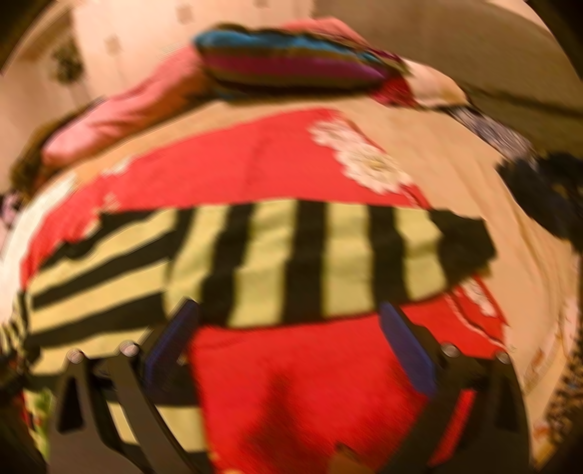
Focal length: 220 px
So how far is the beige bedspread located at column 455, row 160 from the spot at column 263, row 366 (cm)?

47.9

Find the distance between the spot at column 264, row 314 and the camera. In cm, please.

19.4

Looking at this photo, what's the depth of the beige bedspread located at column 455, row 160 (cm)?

34.0

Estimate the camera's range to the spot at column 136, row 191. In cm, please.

33.6

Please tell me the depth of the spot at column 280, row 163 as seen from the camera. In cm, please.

33.4

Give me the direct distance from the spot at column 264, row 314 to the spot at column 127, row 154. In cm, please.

61.0

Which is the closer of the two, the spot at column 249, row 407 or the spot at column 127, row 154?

spot at column 249, row 407

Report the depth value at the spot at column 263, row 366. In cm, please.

17.0

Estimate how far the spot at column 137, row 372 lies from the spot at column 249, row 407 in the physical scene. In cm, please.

13.0

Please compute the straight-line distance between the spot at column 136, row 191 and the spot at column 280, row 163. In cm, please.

27.0

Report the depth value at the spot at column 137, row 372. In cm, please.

5.6

